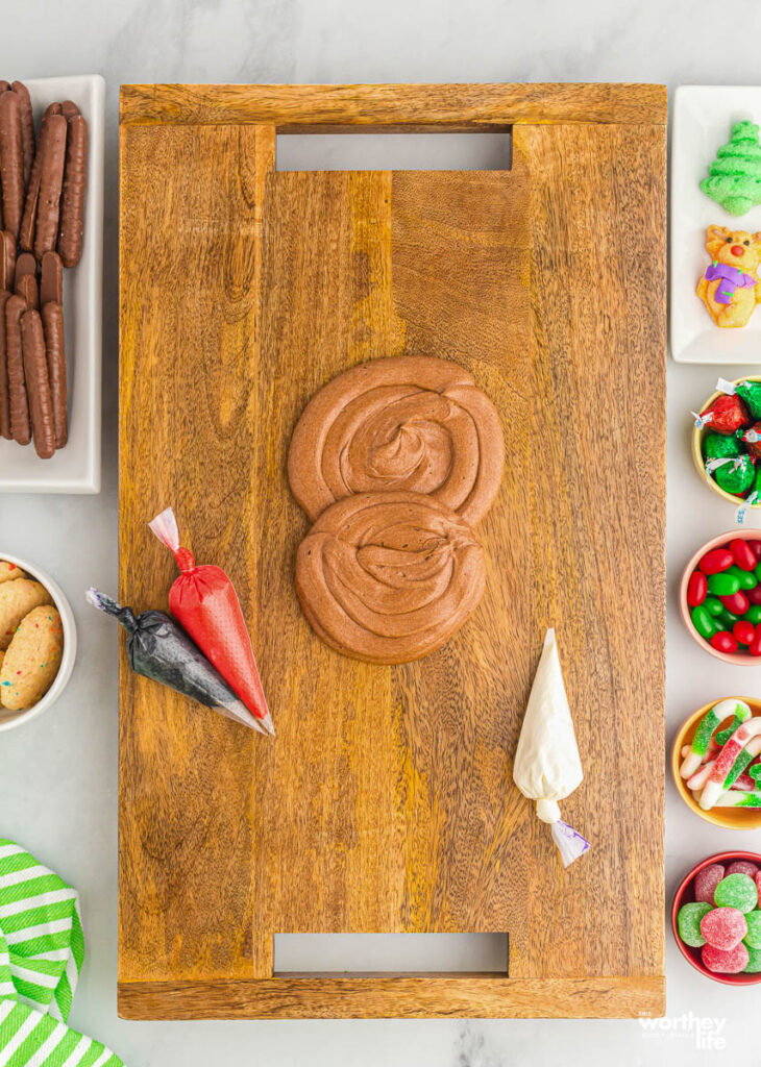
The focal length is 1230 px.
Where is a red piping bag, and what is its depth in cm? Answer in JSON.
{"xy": [213, 619], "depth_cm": 67.7}
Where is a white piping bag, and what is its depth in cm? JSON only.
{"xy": [550, 751], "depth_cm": 67.7}
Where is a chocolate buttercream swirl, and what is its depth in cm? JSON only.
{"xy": [399, 438], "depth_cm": 68.5}
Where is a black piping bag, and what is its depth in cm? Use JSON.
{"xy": [173, 660], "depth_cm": 67.4}
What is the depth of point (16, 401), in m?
0.70
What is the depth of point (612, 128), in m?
0.70
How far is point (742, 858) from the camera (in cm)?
73.3
